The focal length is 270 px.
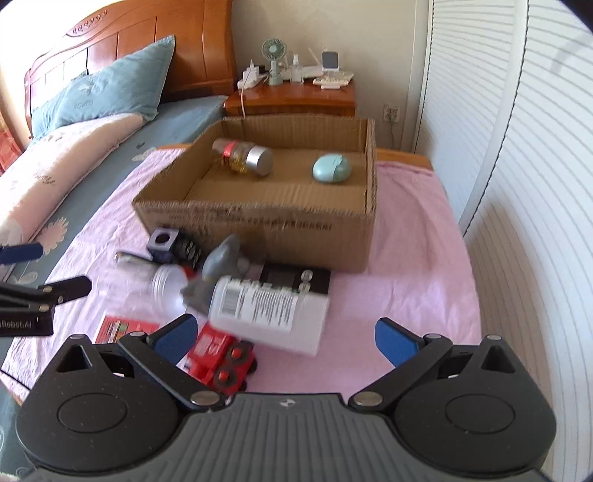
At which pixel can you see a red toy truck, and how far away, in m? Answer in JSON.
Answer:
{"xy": [222, 362], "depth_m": 0.199}

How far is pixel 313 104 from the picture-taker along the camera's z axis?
836 millimetres

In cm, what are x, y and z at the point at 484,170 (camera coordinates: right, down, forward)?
(44.3, -18.8, 47.9)

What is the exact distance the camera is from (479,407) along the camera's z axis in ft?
0.145

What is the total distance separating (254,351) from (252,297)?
0.214ft

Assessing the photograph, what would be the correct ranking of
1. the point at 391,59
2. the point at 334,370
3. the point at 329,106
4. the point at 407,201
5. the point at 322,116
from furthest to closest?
the point at 391,59, the point at 329,106, the point at 322,116, the point at 407,201, the point at 334,370

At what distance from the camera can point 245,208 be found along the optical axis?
9.20 inches

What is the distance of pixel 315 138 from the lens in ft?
1.353

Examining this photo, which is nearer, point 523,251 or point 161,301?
point 161,301

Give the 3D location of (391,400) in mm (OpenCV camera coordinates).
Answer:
(24, 34, 55)

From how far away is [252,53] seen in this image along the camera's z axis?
1008 millimetres

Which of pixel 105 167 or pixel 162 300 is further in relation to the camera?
pixel 105 167

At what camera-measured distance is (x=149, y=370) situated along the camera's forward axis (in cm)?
6.5

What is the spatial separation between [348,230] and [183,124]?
0.835 meters

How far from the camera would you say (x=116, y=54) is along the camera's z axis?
35.41 inches

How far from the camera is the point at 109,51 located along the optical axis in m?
0.891

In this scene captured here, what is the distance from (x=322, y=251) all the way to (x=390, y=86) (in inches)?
47.36

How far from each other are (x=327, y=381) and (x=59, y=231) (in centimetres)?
68.2

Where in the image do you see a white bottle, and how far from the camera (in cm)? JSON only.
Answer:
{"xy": [271, 313], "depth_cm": 18.4}
